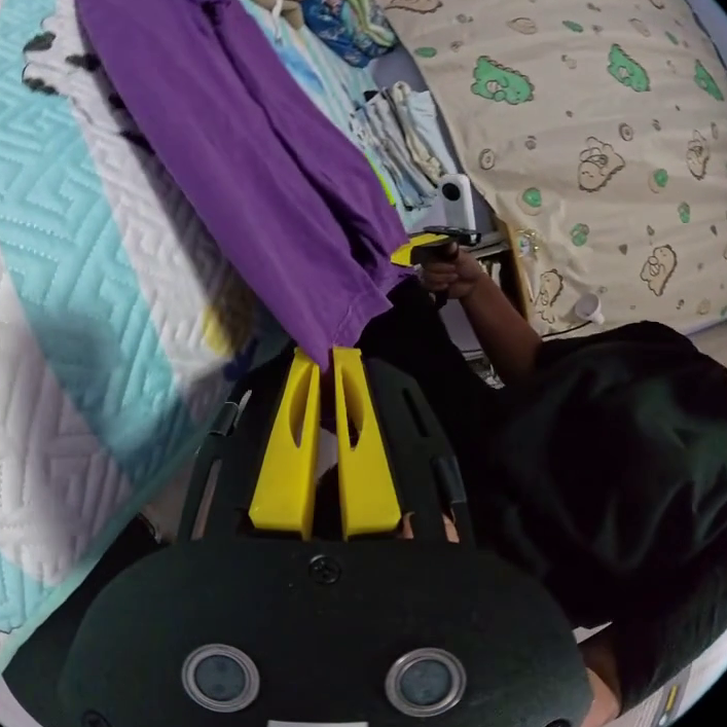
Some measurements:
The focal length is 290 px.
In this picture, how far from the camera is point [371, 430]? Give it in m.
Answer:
0.09 metres
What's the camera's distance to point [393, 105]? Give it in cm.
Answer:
61 centimetres
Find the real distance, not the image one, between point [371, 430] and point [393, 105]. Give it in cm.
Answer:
91 centimetres
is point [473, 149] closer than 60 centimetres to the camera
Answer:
no
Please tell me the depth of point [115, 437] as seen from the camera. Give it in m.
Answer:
0.10 metres
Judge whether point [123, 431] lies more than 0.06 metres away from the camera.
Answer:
yes
